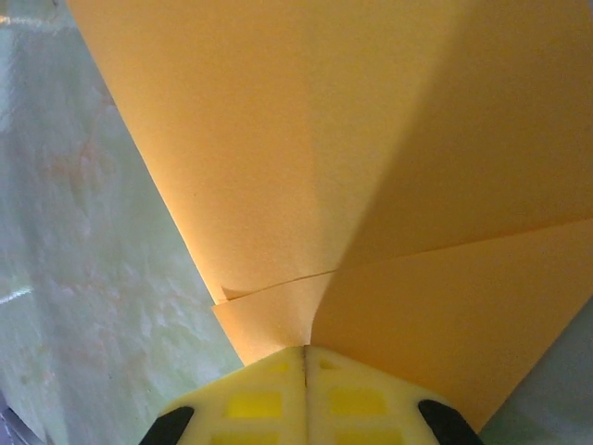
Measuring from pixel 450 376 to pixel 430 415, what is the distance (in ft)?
0.046

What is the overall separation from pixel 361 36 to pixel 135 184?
0.094m

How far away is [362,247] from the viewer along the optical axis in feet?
0.244

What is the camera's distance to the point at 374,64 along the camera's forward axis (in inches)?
2.46

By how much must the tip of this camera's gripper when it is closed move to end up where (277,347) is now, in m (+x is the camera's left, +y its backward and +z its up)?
(0.008, -0.004, 0.003)

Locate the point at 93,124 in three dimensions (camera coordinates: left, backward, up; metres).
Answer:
(0.077, -0.133, 0.037)

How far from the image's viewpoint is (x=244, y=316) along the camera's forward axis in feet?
0.337

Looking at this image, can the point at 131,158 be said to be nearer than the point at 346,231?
No

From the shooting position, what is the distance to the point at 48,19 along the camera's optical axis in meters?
0.133

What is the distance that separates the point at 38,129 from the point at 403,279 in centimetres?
18.0

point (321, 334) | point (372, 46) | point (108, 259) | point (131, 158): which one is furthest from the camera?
point (108, 259)

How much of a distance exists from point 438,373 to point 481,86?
53 mm

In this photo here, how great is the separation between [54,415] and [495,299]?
386mm

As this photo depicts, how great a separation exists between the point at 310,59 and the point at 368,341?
2.36 inches

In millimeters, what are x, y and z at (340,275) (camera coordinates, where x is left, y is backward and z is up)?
(-9, -79, -12)

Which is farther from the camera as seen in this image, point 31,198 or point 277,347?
point 31,198

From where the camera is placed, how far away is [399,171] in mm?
66

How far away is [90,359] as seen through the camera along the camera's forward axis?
208 millimetres

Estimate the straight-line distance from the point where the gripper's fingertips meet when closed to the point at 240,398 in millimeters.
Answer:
26

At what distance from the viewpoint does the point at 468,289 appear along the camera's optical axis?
0.064 metres

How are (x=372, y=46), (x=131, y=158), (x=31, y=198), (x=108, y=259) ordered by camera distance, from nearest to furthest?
(x=372, y=46) → (x=131, y=158) → (x=108, y=259) → (x=31, y=198)

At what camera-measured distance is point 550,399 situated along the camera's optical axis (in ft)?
0.199

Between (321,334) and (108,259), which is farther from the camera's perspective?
(108,259)

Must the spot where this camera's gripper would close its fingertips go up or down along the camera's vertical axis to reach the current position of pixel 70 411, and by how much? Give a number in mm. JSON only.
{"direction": "down", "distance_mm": 106}

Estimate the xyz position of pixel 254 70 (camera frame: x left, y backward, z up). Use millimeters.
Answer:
(10, -77, 33)

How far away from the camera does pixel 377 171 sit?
68 mm

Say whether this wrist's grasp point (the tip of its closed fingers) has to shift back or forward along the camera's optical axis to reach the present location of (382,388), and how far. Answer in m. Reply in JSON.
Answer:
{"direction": "back", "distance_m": 0.024}
